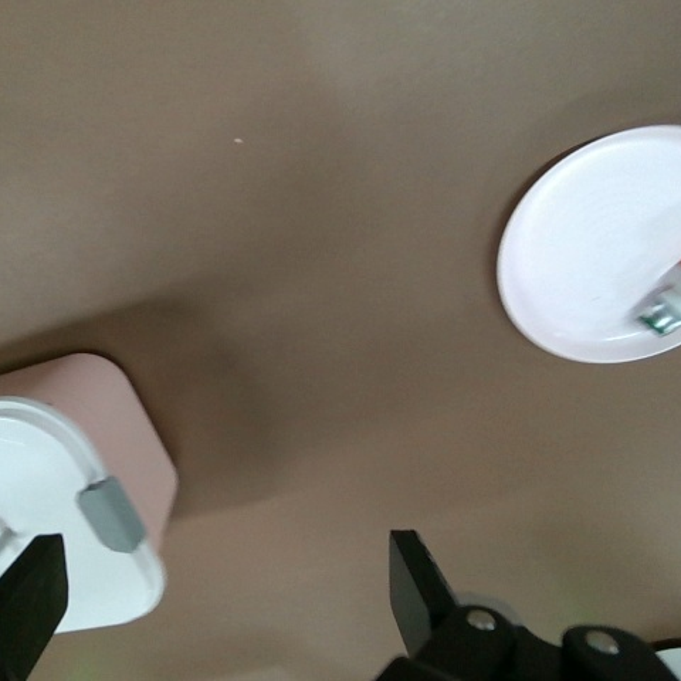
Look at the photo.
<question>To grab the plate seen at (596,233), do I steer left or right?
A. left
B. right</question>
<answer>B</answer>
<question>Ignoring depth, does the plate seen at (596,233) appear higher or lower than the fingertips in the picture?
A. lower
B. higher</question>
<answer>B</answer>
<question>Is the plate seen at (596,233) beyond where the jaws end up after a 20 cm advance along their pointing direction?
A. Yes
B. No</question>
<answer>A</answer>
